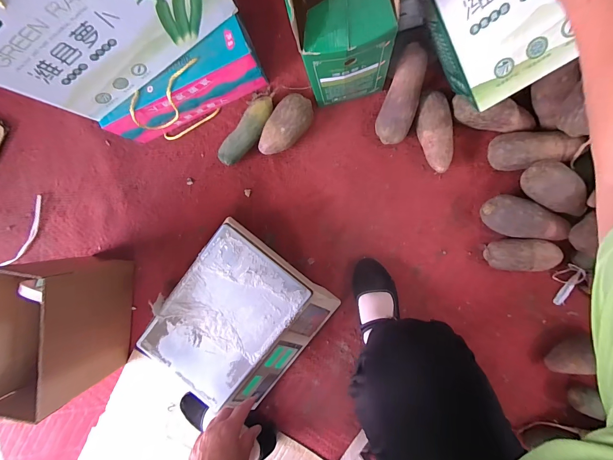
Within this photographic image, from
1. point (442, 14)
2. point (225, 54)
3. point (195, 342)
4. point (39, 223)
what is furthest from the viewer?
point (39, 223)

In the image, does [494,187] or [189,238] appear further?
[189,238]

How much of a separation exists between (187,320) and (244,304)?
13.5cm

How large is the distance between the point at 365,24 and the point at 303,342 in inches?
24.24

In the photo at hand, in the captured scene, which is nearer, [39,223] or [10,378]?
[10,378]

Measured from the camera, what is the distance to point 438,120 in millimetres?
611

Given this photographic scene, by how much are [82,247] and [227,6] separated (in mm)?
675

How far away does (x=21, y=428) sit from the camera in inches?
34.67

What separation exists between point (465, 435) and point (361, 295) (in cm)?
38.6

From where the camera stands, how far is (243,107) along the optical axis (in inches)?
28.20

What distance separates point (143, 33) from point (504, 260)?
2.533ft

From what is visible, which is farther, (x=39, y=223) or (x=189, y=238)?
(x=39, y=223)

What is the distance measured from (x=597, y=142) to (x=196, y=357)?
0.713 meters

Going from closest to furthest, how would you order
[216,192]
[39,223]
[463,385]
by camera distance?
[463,385]
[216,192]
[39,223]

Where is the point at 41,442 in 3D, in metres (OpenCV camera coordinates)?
(-0.738, 0.594, 0.862)

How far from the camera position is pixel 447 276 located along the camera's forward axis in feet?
2.264

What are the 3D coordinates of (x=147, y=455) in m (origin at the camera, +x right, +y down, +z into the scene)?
(-0.415, 0.589, 0.807)

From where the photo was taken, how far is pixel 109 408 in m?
0.801

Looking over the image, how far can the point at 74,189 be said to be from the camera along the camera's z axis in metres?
0.801

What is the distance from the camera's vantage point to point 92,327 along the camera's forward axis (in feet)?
2.183

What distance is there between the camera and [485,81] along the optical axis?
1.576ft

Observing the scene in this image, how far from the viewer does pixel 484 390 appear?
0.311 metres

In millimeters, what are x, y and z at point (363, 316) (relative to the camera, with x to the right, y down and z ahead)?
(120, 181, 652)
